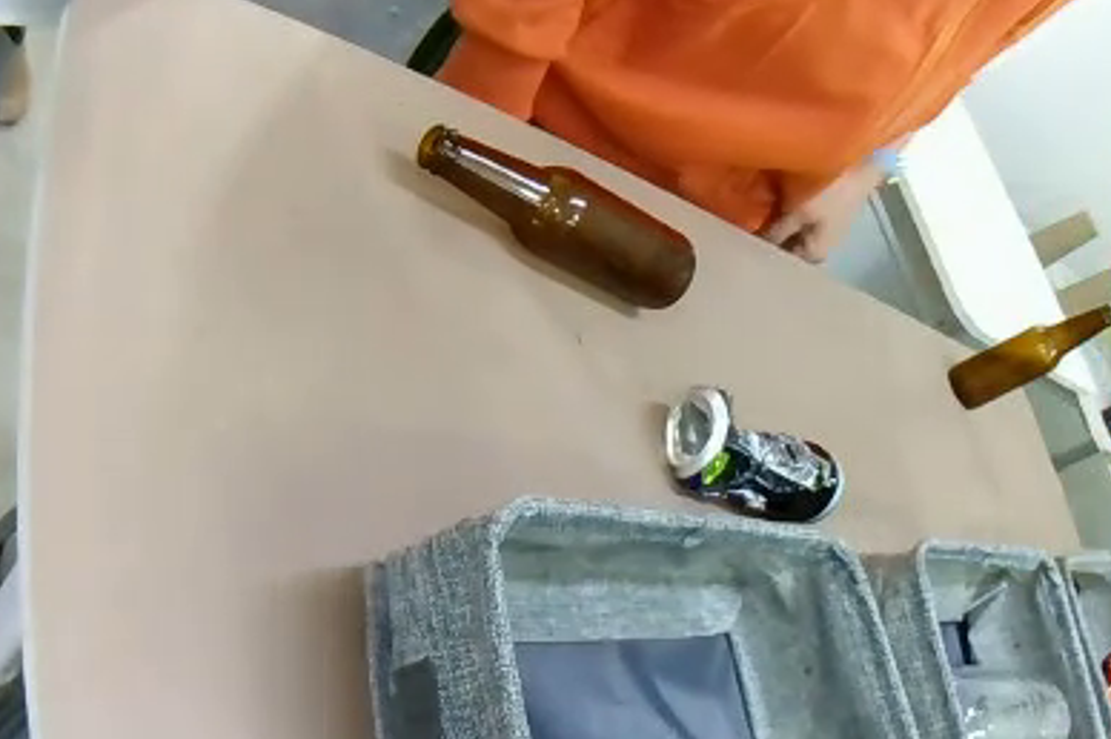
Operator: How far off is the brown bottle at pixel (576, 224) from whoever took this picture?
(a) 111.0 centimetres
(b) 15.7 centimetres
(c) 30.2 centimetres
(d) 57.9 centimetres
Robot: (d)
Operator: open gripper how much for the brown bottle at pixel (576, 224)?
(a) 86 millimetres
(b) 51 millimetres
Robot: (b)
